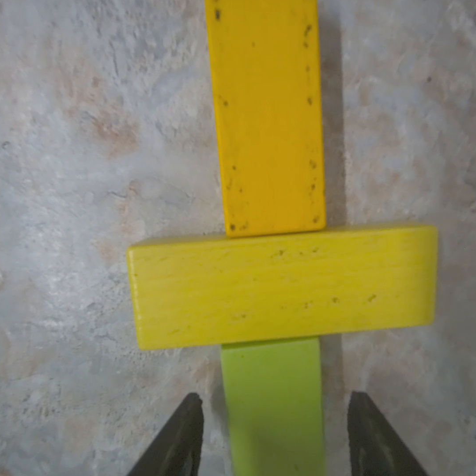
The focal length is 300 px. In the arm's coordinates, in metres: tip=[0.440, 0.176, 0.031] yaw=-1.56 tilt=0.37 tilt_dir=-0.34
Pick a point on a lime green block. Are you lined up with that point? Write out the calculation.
Lime green block: at (274, 413)
Going straight down, the gripper lands at: (276, 405)
Offset right in the picture: about -0.001 m
Offset up in the picture: about -0.003 m
Picture right, in the arm's axes = (cos(yaw), sin(yaw)) = (cos(-1.56), sin(-1.56)) = (0.011, -1.000)
Picture up, in the arm's axes = (-sin(yaw), cos(yaw)) = (1.000, 0.011)
Move = offset right * picture right + offset up * picture up = -0.001 * (0.011, -1.000) + (-0.003) * (1.000, 0.011) = (-0.003, 0.001) m
Target = tip + move = (0.440, 0.176) + (-0.003, 0.001) = (0.437, 0.177) m
Length of the move = sqrt((-0.003)^2 + 0.001^2) = 0.003 m
Lined up (within 0.02 m)? 0.003 < 0.02, so yes
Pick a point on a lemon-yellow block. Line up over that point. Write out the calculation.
Lemon-yellow block: at (283, 285)
Going straight down, the gripper lands at: (276, 405)
Offset right in the picture: about 0.001 m
Offset up in the picture: about 0.037 m
Picture right, in the arm's axes = (cos(yaw), sin(yaw)) = (cos(-1.56), sin(-1.56)) = (0.011, -1.000)
Picture up, in the arm's axes = (-sin(yaw), cos(yaw)) = (1.000, 0.011)
Move = offset right * picture right + offset up * picture up = 0.001 * (0.011, -1.000) + 0.037 * (1.000, 0.011) = (0.037, -0.001) m
Target = tip + move = (0.440, 0.176) + (0.037, -0.001) = (0.477, 0.175) m
Length of the move = sqrt(0.037^2 + (-0.001)^2) = 0.037 m
Lined up before moving (within 0.02 m)? 0.037 >= 0.02, so no
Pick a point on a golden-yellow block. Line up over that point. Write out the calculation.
Golden-yellow block: at (266, 107)
Going straight down, the gripper lands at: (276, 405)
Offset right in the picture: about -0.004 m
Offset up in the picture: about 0.085 m
Picture right, in the arm's axes = (cos(yaw), sin(yaw)) = (cos(-1.56), sin(-1.56)) = (0.011, -1.000)
Picture up, in the arm's axes = (-sin(yaw), cos(yaw)) = (1.000, 0.011)
Move = offset right * picture right + offset up * picture up = -0.004 * (0.011, -1.000) + 0.085 * (1.000, 0.011) = (0.085, 0.005) m
Target = tip + move = (0.440, 0.176) + (0.085, 0.005) = (0.525, 0.181) m
Length of the move = sqrt(0.085^2 + 0.005^2) = 0.085 m
Lined up before moving (within 0.02 m)? 0.085 >= 0.02, so no
